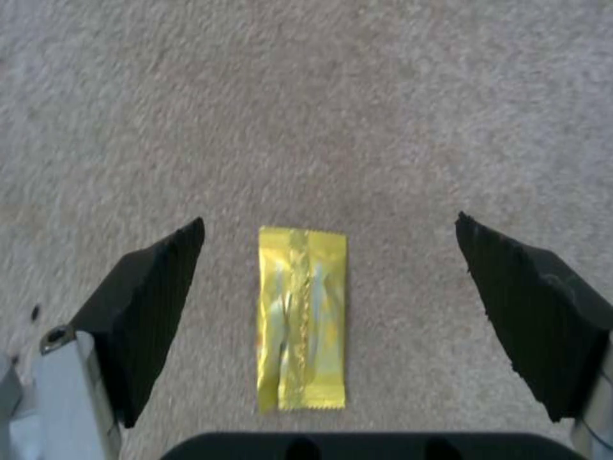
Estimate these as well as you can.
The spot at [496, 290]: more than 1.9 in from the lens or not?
Yes.
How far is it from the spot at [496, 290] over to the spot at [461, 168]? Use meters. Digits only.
0.152
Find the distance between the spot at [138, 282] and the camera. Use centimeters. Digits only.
8.4
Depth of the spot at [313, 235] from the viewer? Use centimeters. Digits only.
21.0
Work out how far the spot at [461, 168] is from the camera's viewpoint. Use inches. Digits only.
9.1
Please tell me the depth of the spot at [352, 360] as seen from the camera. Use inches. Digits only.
8.5
